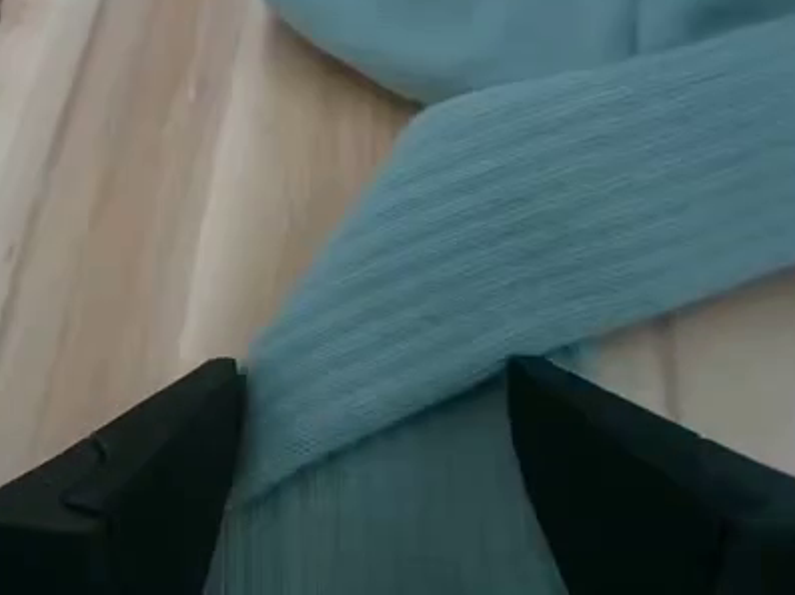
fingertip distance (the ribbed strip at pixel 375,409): 0.9 cm.
